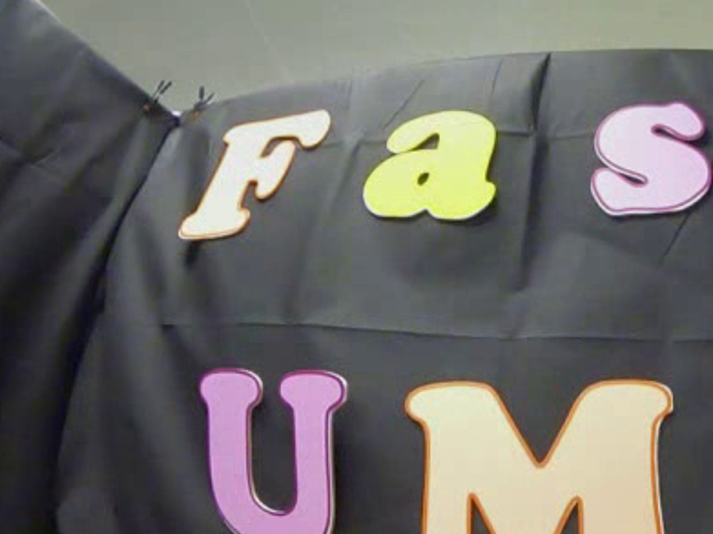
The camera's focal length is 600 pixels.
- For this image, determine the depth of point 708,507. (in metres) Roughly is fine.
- 0.54 metres
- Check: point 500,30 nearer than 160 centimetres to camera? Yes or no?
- no
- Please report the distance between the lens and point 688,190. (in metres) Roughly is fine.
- 0.77 metres
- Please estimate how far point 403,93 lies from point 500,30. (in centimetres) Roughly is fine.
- 162 centimetres
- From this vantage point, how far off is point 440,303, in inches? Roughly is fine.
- 33 inches
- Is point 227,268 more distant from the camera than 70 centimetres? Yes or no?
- yes
